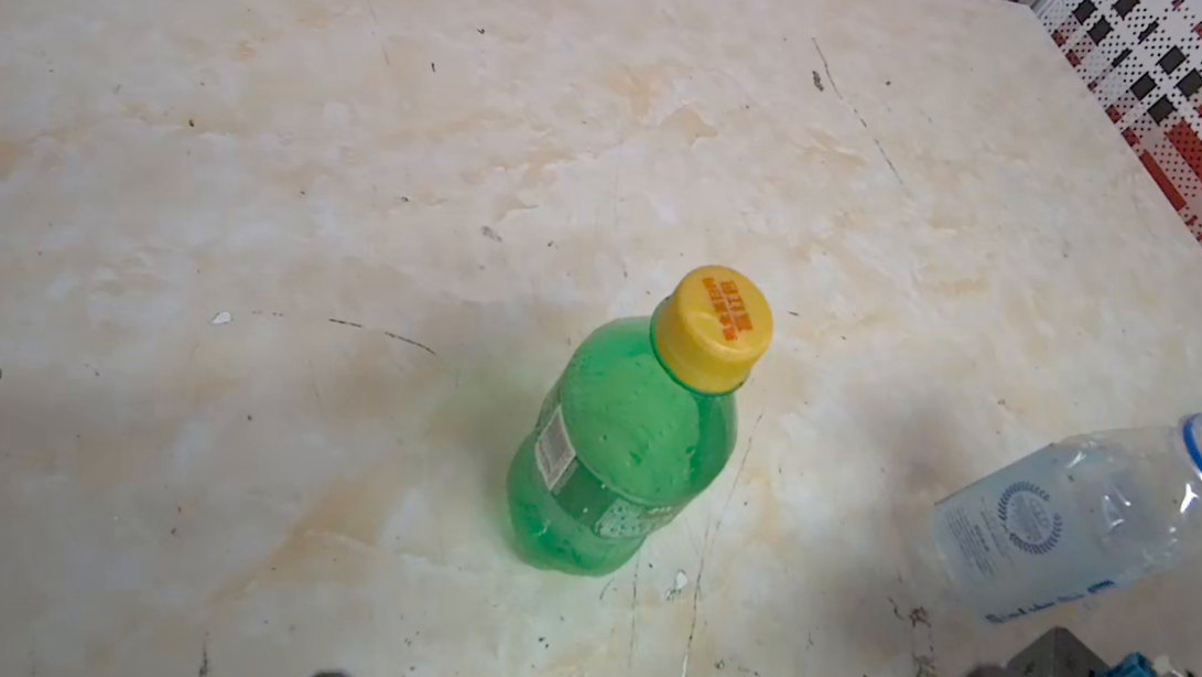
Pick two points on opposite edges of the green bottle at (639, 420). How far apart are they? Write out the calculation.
True span ≈ 5.9 cm
Edges: (560, 374), (723, 470)
Apparent span = √((723 - 560)² + (470 - 374)²) = 189 px
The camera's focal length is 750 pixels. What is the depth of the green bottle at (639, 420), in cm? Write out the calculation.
Depth = focal length × true span / apparent span = 750 × 5.9 / 189 = 23.4 cm
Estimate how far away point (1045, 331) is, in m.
0.522
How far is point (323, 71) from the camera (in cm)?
39.8
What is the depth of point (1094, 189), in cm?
66.2
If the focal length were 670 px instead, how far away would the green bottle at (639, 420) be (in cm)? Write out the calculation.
Depth = focal length × true span / apparent span = 670 × 5.9 / 189 = 20.9 cm
